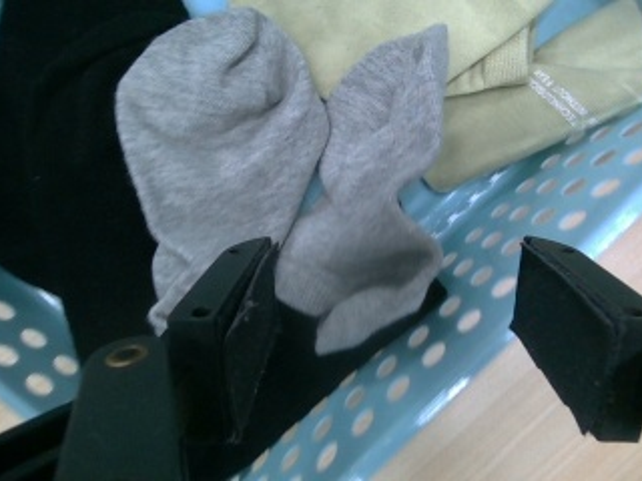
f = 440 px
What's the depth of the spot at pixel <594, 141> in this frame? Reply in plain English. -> Depth: 15.7 cm.
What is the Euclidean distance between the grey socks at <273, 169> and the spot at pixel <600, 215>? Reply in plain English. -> About 10.7 cm, straight-line.
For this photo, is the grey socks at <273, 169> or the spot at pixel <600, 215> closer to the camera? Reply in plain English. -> The spot at pixel <600, 215> is closer.
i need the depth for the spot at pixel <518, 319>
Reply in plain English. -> It's roughly 10.1 cm from the lens.
